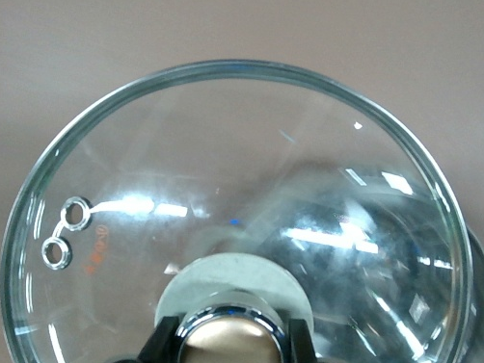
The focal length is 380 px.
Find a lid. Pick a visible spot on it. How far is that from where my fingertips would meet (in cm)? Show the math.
Where the fingertips would meet: pixel (233, 351), depth ≈ 16.4 cm
Lid: pixel (95, 206), depth ≈ 18.7 cm
Ahead = object depth − fingertip depth = 18.7 − 16.4 = 2.3 cm
Right of the fingertips ≈ -7.0 cm
Down from the fingertips ≈ -6.4 cm
Total distance = √(ahead² + right² + down²) = √(2.3² + (-7.0)² + (-6.4)²) = 9.8 cm
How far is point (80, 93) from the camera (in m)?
0.415
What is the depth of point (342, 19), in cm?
40.3
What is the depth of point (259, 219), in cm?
20.4
